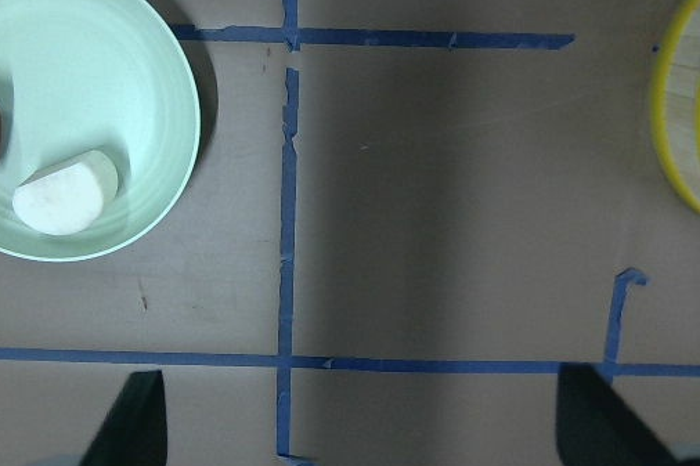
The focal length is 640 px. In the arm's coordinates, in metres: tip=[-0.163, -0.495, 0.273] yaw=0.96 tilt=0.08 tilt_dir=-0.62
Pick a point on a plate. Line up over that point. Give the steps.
Plate: at (83, 69)
Going straight down, the gripper lands at: (327, 159)
Offset right in the image ≈ -0.159 m
Offset up in the image ≈ 0.065 m
Image right, in the arm's axes = (cos(yaw), sin(yaw)) = (cos(0.96), sin(0.96)) = (0.574, 0.819)
Image up, in the arm's axes = (-sin(yaw), cos(yaw)) = (-0.819, 0.574)
Move = offset right * image right + offset up * image up = -0.159 * (0.574, 0.819) + 0.065 * (-0.819, 0.574) = (-0.145, -0.093) m
New position = tip + move = (-0.163, -0.495) + (-0.145, -0.093) = (-0.308, -0.588) m
Length of the move = sqrt((-0.145)^2 + (-0.093)^2) = 0.172 m
Already lined up (within 0.02 m)? 0.172 >= 0.02, so no
